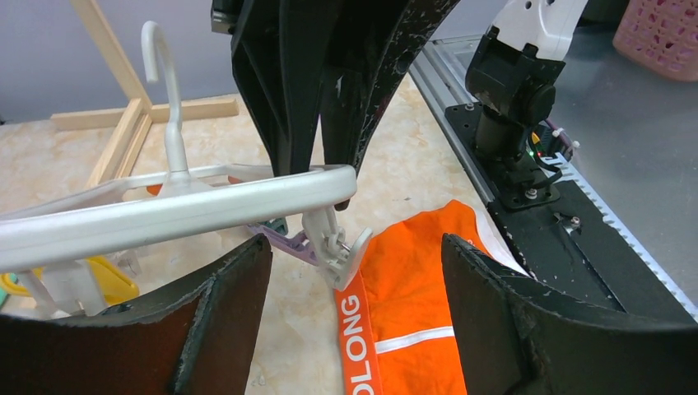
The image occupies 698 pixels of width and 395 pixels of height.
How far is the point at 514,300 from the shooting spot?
0.267 ft

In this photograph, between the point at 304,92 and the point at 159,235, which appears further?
the point at 304,92

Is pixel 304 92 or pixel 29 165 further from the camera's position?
pixel 29 165

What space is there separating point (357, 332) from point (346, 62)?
9.27 inches

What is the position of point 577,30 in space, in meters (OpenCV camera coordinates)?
(0.432, -0.325, 0.682)

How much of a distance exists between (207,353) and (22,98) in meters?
0.756

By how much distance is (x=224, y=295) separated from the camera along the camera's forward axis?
0.320 feet

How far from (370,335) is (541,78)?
295mm

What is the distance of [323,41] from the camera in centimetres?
12.6

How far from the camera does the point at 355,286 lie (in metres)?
0.345

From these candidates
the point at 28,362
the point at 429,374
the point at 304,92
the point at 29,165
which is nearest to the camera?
the point at 28,362

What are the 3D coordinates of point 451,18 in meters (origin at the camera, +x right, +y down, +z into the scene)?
(0.179, -0.332, 0.655)

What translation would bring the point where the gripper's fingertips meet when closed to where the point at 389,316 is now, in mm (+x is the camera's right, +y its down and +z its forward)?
(31, 87, 168)

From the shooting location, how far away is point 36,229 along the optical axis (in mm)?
89

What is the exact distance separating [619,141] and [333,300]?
17.19 inches

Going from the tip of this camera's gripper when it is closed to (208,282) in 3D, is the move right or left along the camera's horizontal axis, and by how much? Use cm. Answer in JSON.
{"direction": "left", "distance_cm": 3.8}

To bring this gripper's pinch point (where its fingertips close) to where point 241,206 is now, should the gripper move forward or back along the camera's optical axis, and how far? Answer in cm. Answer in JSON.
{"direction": "back", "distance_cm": 3.9}

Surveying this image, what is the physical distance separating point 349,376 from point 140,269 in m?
0.246

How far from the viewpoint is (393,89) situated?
0.151m

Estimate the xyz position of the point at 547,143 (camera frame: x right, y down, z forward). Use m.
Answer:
(0.267, -0.074, 0.488)

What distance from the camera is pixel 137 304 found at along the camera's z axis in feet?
0.256

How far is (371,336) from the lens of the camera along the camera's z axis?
0.308 meters

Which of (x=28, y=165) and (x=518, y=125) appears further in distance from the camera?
(x=28, y=165)

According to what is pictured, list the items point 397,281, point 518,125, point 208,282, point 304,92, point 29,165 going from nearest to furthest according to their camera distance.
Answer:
point 208,282
point 304,92
point 397,281
point 518,125
point 29,165

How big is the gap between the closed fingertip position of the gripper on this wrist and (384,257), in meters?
0.216

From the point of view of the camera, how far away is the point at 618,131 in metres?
0.488

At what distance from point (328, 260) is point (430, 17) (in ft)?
0.356
